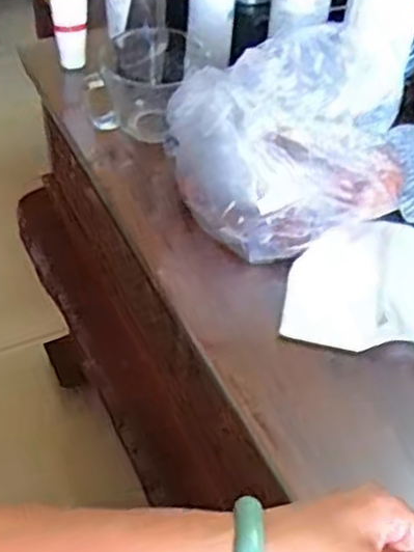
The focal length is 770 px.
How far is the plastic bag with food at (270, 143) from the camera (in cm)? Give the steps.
Opposite edges: (209, 68), (287, 261)
Real size ~ 17.3 cm
Apparent size = sqrt((287 - 209)**2 + (261 - 68)**2) = 208 px
Distance = focal length * real size / apparent size = 770 * 17.3 / 208 = 64.0 cm
